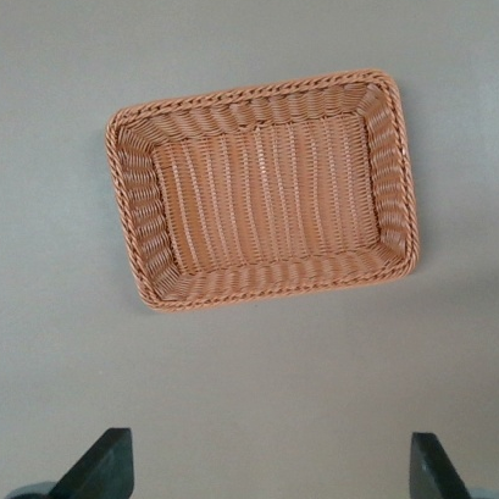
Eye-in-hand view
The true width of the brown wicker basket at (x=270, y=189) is 24.1 cm.
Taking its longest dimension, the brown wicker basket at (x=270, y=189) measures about 34.3 cm.
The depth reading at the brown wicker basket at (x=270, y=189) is 60.9 cm.
